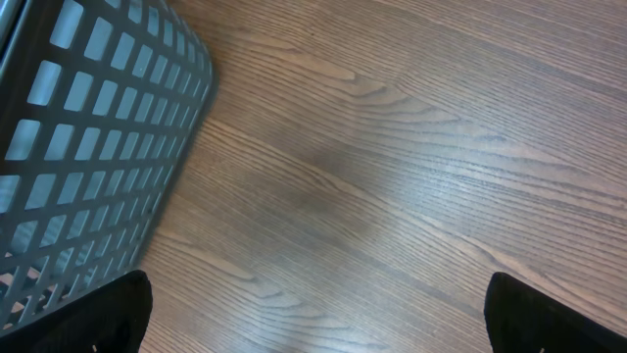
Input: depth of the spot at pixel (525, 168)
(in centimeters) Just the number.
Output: 35.6
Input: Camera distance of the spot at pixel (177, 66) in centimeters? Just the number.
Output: 30.2
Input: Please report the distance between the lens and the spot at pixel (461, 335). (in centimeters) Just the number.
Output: 37.2
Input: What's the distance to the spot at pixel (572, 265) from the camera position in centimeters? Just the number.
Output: 35.1
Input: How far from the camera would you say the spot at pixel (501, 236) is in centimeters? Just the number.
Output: 36.2
